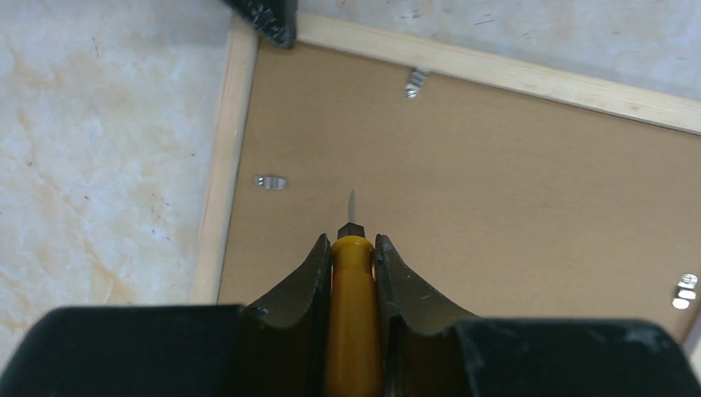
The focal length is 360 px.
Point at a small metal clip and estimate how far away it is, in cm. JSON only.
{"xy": [271, 182], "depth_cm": 23.1}
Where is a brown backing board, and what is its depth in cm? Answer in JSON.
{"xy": [529, 194], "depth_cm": 21.8}
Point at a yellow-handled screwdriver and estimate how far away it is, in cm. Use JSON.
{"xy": [354, 351], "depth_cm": 9.0}
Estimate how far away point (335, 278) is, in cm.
11.8
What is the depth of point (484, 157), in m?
0.22
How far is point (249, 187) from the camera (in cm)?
23.4
